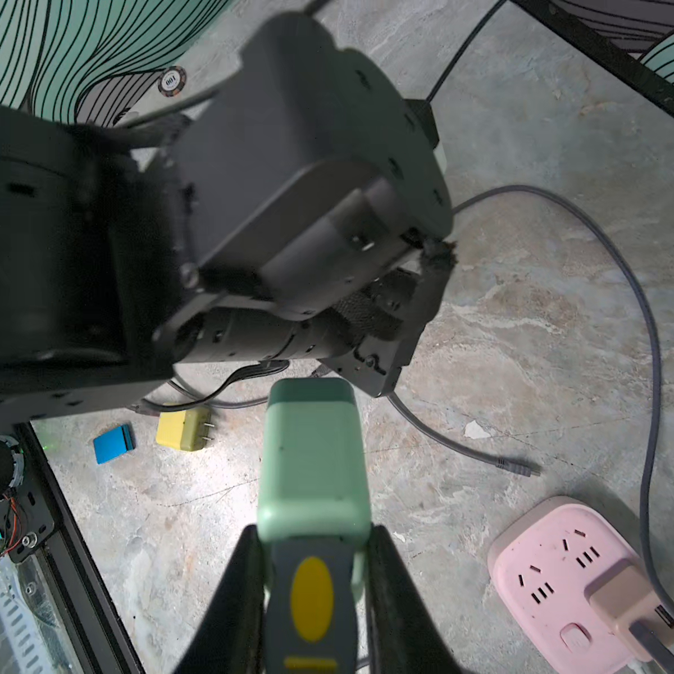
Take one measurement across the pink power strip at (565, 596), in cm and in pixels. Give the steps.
Real span ~ 9.6 cm
Edges: (523, 628), (631, 548)
Span in pixels = sqrt((631 - 523)**2 + (628 - 548)**2) = 134 px
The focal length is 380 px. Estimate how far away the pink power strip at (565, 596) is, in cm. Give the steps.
Depth = focal length * real span / span in pixels = 380 * 9.6 / 134 = 27.2 cm
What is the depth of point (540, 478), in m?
0.322
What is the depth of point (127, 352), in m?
0.103
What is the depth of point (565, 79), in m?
0.371
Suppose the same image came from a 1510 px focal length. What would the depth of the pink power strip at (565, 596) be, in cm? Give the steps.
Depth = focal length * real span / span in pixels = 1510 * 9.6 / 134 = 108.2 cm
